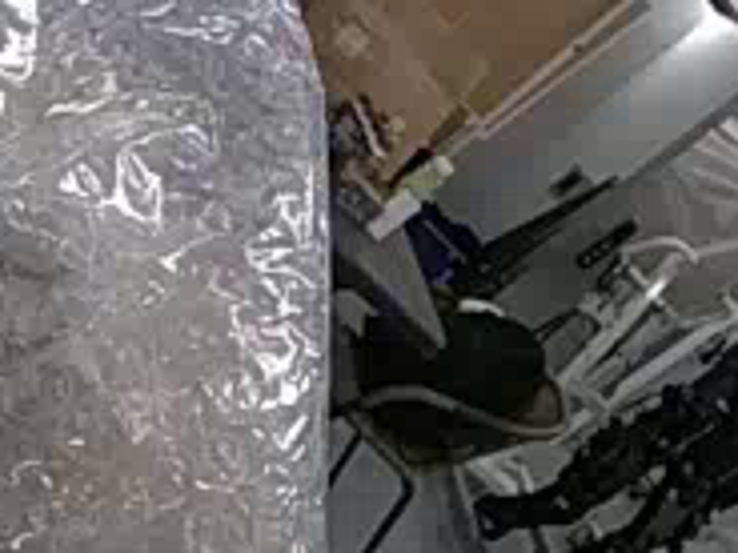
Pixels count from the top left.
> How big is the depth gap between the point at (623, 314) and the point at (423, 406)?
5.1 feet
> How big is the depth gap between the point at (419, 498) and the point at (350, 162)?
4.6 feet
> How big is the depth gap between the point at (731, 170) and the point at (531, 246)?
2.9 feet
